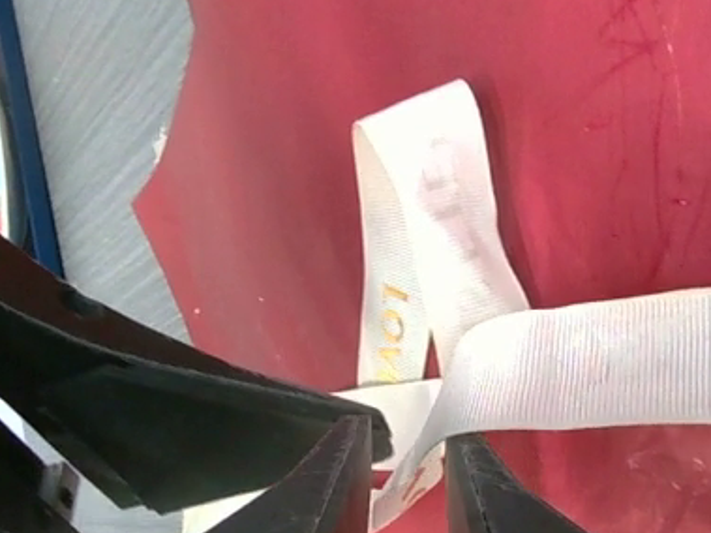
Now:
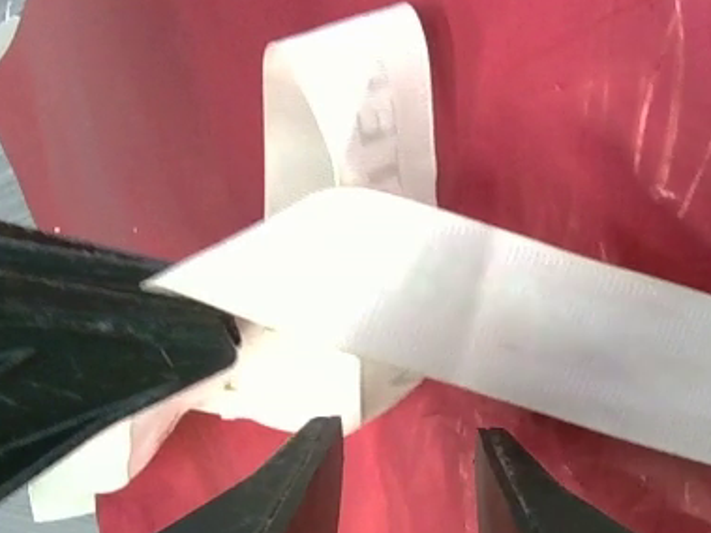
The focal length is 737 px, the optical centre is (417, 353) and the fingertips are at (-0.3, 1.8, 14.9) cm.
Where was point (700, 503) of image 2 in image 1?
out of view
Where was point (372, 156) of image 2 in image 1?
[436, 200]
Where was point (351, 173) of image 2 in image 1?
[420, 215]
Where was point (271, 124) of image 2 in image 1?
[362, 188]
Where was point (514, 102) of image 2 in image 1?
[553, 145]
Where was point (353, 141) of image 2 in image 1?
[420, 189]
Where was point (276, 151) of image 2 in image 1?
[368, 210]
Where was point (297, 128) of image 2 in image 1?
[379, 186]
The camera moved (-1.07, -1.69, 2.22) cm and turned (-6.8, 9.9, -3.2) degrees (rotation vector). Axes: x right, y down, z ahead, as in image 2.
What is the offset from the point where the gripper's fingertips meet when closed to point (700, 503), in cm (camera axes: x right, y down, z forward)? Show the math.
Match in image 1: out of view, so can't triangulate
Depth ≈ 13.0 cm
Right of the camera = (x - centre x) × depth / focal length = (700 - 417) × 13.0 / 737 = 5.0 cm
Down from the camera = (y - centre y) × depth / focal length = (503 - 353) × 13.0 / 737 = 2.6 cm
From the fingertips = (right, down, depth) - fingertips = (5.0, 2.6, 13.0) - (-0.3, 1.8, 14.9) = (5.3, 0.8, -1.9) cm
Is that point where the fingertips would close? no
